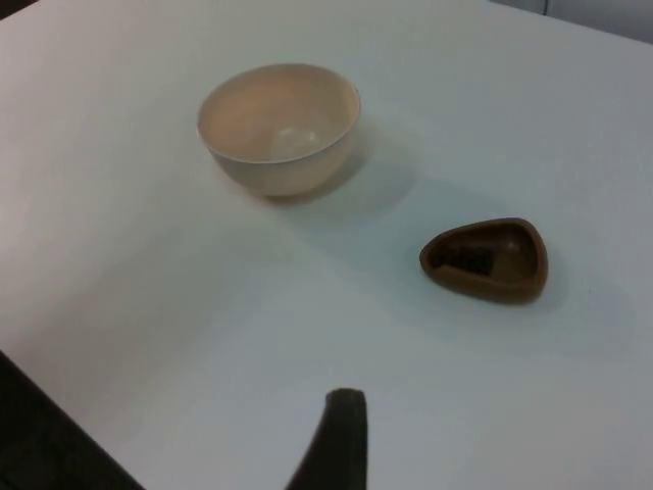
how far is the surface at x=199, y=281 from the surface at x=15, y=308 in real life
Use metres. ~0.152m.
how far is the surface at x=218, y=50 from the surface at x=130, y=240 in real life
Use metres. ~0.315m.
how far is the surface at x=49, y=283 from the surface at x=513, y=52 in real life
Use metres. ~0.535m.
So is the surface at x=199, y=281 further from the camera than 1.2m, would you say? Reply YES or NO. NO.
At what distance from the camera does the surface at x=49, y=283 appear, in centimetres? ~53.3cm.
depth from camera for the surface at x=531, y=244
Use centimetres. ~48.1cm.
